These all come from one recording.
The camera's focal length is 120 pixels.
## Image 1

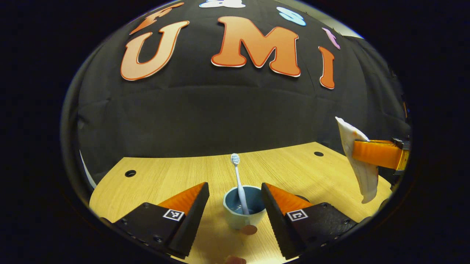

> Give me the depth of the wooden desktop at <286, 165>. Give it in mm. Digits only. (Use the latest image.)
402
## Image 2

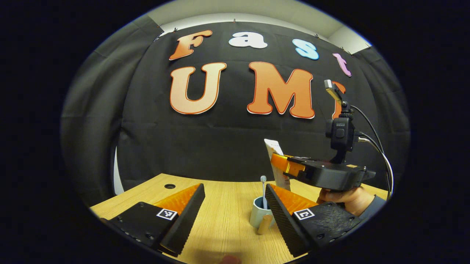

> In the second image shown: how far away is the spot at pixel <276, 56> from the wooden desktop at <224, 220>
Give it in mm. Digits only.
873
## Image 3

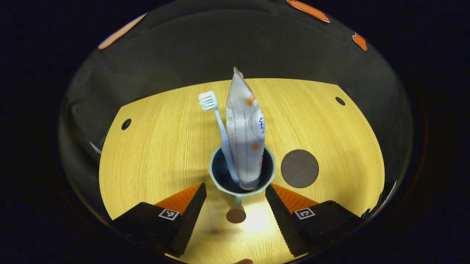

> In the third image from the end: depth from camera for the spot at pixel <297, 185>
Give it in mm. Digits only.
289
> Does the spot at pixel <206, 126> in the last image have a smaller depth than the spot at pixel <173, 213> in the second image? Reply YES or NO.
NO
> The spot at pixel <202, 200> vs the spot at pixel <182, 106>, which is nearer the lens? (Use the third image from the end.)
spot at pixel <202, 200>
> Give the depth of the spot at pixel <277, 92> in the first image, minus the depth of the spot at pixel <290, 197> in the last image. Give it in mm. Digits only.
327
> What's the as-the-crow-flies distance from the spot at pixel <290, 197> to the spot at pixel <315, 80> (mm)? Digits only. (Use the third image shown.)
553
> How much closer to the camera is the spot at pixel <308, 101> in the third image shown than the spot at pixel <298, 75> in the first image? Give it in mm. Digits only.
78
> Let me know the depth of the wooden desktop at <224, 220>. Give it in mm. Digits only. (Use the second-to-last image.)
264
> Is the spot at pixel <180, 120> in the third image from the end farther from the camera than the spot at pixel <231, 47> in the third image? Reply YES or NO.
YES
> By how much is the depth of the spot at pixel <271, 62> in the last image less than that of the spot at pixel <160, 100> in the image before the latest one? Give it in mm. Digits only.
216
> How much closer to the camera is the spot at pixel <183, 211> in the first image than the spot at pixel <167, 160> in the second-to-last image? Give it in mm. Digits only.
490
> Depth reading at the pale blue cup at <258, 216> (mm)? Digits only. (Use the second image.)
226
